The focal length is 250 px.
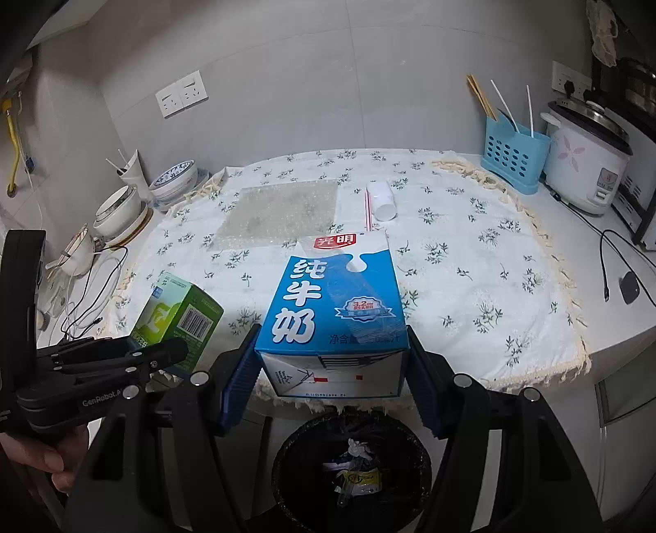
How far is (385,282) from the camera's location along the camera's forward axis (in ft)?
0.407

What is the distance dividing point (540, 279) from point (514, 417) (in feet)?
1.096

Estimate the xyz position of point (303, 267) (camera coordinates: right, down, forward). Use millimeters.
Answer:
(-18, 0, 145)

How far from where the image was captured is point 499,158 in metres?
0.441

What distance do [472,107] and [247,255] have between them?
60.3 cm

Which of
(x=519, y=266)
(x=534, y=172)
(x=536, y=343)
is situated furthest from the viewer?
(x=534, y=172)

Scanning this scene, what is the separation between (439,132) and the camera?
523 mm

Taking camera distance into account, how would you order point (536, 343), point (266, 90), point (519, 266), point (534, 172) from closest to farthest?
point (536, 343) → point (519, 266) → point (534, 172) → point (266, 90)

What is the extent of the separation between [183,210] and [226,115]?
0.902 ft

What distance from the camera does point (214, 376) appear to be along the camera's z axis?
0.075 meters

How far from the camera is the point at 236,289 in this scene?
356 millimetres

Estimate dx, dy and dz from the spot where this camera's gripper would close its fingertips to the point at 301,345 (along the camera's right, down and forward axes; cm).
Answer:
(-1.4, -0.6, -3.3)

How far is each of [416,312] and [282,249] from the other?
0.745 feet

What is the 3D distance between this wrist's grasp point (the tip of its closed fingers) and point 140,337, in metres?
0.159

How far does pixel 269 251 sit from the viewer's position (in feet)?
1.310

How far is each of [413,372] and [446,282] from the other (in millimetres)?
250

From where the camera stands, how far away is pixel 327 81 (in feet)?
1.518

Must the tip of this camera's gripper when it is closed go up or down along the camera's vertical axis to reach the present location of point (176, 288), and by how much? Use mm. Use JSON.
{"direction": "up", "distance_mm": 20}

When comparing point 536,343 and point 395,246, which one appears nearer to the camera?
point 536,343

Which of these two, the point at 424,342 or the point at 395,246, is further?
the point at 395,246

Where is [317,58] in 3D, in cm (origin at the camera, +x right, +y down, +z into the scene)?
(-3.7, -46.4, 42.0)

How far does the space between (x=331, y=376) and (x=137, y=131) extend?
2.953 feet

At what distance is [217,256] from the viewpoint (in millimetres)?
414

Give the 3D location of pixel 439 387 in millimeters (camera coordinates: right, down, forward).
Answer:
(34, 38, 69)

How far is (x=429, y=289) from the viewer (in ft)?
1.009

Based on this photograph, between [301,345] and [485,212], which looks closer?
[301,345]

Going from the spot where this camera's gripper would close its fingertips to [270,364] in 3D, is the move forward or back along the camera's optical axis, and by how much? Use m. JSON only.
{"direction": "back", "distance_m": 0.030}
